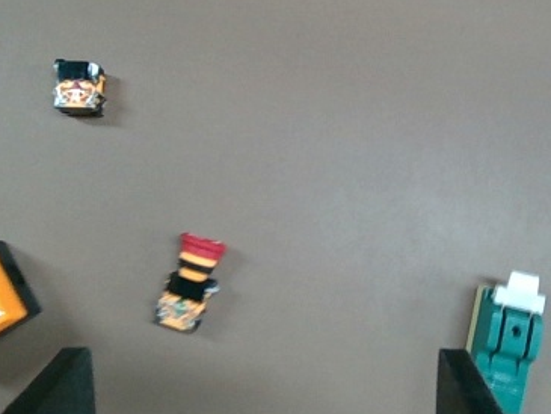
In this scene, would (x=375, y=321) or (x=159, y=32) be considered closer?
(x=375, y=321)

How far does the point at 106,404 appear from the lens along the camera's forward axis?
496 millimetres

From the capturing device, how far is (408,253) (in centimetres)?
49.7

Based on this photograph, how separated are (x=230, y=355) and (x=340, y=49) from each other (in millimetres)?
282

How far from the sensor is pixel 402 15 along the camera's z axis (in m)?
0.518

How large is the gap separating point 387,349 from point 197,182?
214 mm

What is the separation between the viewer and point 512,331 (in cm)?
44.6

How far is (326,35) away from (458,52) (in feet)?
0.394

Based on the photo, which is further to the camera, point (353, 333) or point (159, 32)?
point (159, 32)

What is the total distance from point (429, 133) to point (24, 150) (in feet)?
1.161

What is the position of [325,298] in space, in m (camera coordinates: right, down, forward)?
(0.042, 0.076, 0.496)

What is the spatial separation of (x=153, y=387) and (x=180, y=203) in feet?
0.500

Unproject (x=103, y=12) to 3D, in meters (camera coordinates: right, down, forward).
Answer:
(-0.156, -0.176, 0.529)

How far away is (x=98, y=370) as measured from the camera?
499mm

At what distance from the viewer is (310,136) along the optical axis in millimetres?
510

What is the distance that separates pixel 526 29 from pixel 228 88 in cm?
27.7

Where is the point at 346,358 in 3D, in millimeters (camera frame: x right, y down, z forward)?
(59, 125, 490)

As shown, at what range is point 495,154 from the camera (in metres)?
0.502

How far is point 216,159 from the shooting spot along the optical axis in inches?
20.15

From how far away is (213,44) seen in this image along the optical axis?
522mm
